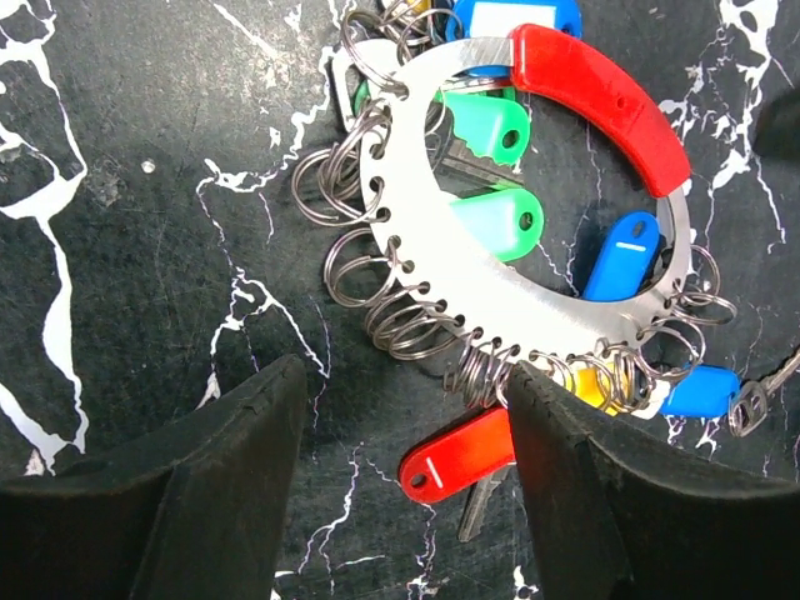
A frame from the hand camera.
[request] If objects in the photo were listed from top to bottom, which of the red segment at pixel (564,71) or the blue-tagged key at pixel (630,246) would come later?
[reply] The blue-tagged key.
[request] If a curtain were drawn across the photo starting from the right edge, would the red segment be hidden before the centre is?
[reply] Yes.
